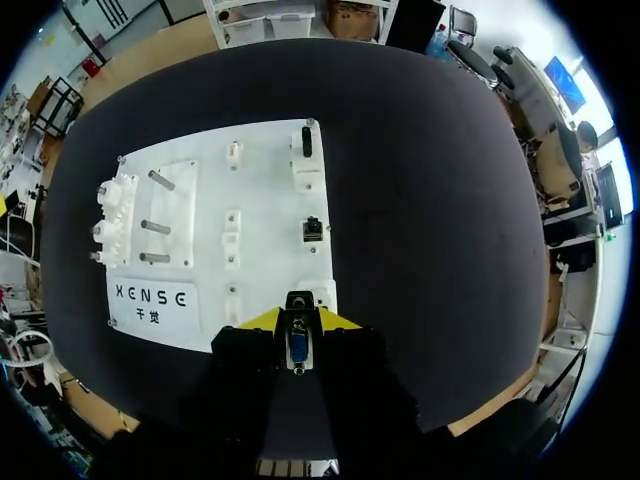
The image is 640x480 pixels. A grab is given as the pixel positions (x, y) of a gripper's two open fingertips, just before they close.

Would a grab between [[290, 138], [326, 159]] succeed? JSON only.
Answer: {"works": true}

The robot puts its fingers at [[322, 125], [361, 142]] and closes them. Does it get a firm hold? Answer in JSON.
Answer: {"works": false, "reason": "misses"}

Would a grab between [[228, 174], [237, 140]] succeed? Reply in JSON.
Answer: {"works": true}

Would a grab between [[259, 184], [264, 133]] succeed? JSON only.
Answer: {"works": false, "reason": "misses"}

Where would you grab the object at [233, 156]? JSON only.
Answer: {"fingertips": [[220, 156], [250, 155]]}

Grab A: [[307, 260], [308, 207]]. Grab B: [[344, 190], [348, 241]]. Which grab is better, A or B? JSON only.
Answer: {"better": "A", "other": "misses"}

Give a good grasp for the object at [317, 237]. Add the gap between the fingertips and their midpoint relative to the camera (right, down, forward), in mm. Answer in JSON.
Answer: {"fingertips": [[290, 234], [332, 232]], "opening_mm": 38, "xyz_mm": [3, 0, 194]}

